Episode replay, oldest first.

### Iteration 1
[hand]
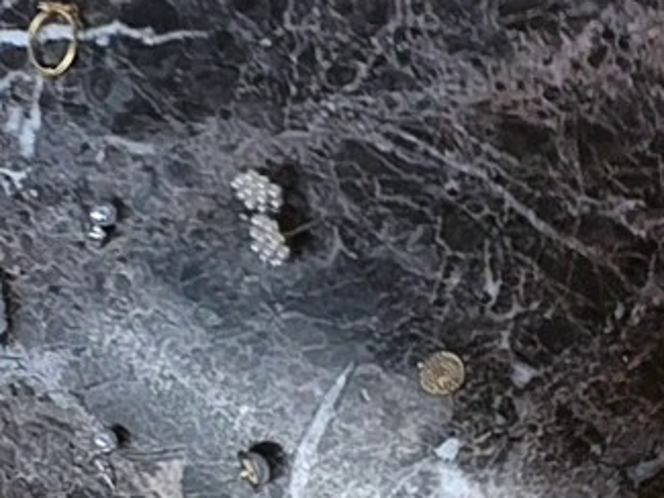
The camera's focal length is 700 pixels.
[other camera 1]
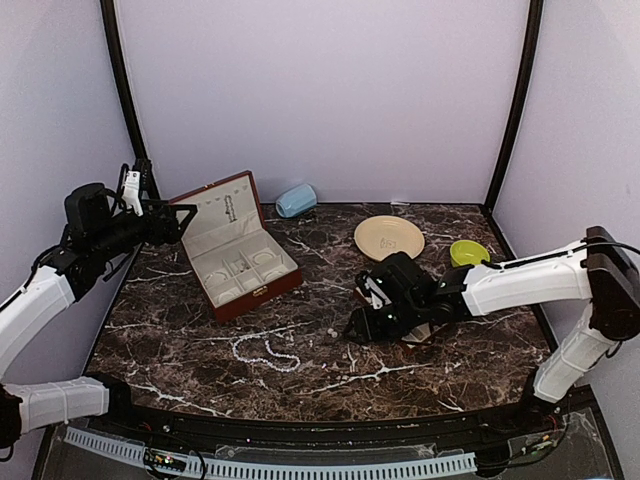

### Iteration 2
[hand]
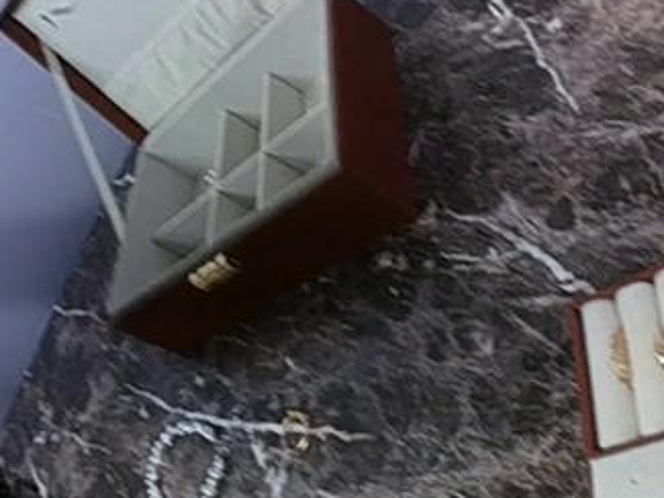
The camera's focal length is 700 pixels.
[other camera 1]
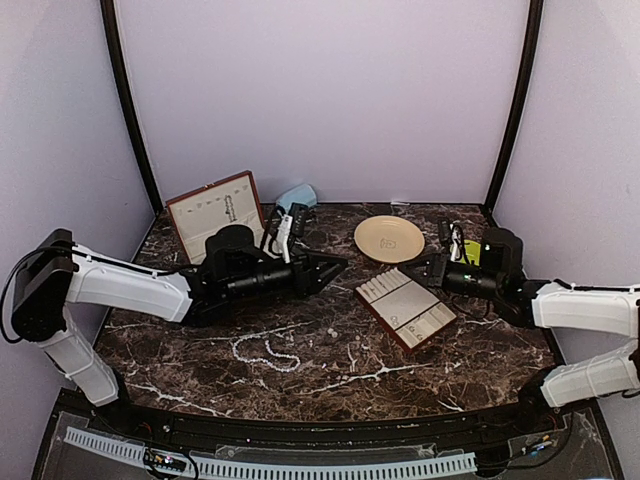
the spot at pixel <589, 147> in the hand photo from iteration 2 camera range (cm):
31
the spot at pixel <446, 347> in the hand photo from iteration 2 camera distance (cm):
33
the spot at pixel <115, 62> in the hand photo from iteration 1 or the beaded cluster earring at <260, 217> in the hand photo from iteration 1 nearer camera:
beaded cluster earring at <260, 217> in the hand photo from iteration 1
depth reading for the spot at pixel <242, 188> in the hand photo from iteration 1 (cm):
17
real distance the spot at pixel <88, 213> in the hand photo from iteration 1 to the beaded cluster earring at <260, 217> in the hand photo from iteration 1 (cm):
6
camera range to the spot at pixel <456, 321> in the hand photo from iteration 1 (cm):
16
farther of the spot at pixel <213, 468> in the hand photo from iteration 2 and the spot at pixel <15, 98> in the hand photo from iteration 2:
spot at pixel <15, 98> in the hand photo from iteration 2
